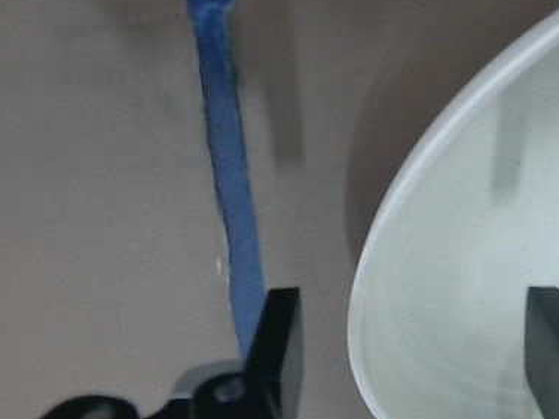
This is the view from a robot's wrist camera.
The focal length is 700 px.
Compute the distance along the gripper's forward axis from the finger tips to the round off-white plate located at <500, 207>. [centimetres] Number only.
4.1

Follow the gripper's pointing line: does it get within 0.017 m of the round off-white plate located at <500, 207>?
no

